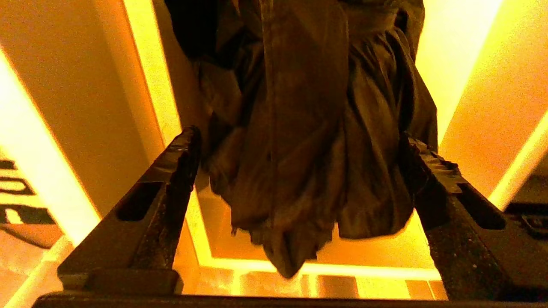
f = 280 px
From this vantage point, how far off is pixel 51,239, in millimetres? Roughly 766 millimetres.
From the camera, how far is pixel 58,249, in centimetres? It's 72.5 centimetres away.
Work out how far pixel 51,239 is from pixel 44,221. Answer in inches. Best guess: 3.0 inches.
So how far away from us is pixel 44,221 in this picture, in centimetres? The camera is 72.4 centimetres from pixel 44,221.
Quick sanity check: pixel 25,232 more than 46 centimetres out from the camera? Yep.
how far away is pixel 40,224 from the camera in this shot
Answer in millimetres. Looks like 732 millimetres.
